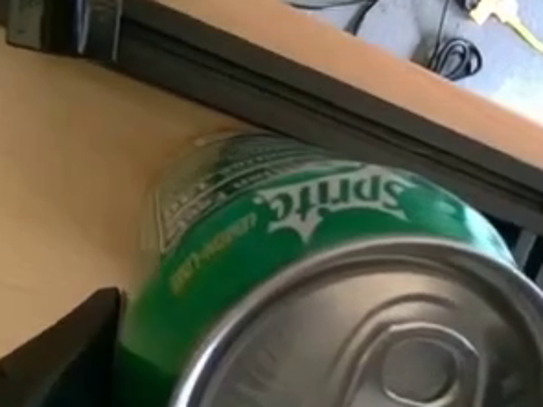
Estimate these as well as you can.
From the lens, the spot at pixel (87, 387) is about 7 cm away.
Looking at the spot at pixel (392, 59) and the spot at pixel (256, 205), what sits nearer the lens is the spot at pixel (256, 205).
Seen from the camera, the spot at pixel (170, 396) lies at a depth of 7 cm.
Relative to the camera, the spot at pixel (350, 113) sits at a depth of 17 cm.
